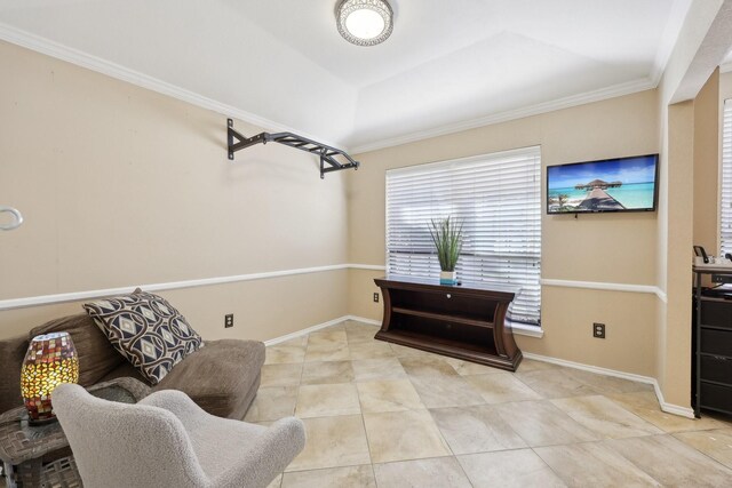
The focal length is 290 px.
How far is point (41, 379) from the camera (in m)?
1.023
